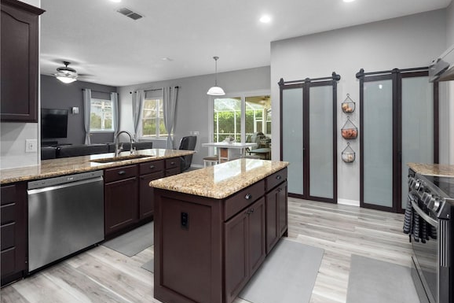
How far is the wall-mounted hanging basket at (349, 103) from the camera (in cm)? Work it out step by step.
Endpoints: (348, 93), (348, 114)
Actual span ≈ 33.1 cm
Apparent span = 114 - 93 = 21 px
Focal length ≈ 220 px
Distance = focal length * actual span / apparent span = 220 * 33.1 / 21 = 346.8 cm
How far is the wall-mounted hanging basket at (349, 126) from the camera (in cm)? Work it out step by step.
Endpoints: (348, 116), (348, 140)
Actual span ≈ 39.5 cm
Apparent span = 140 - 116 = 24 px
Distance = focal length * actual span / apparent span = 220 * 39.5 / 24 = 362.1 cm
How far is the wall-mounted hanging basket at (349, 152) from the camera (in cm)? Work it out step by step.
Endpoints: (348, 142), (348, 163)
Actual span ≈ 35.3 cm
Apparent span = 163 - 142 = 21 px
Distance = focal length * actual span / apparent span = 220 * 35.3 / 21 = 369.8 cm
